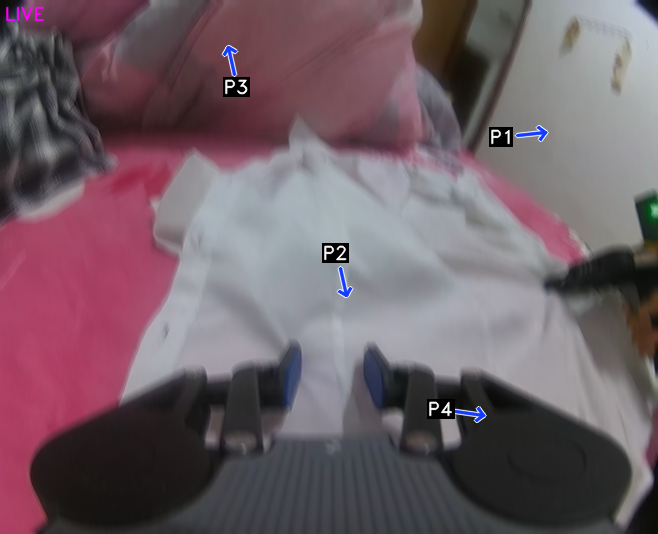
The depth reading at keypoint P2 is 186 millimetres.
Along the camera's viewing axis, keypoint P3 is 287 millimetres out.
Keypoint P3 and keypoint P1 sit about 1935 millimetres from each other.
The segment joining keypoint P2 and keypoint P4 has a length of 128 millimetres.
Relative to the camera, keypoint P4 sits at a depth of 64 millimetres.
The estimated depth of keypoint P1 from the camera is 1391 millimetres.
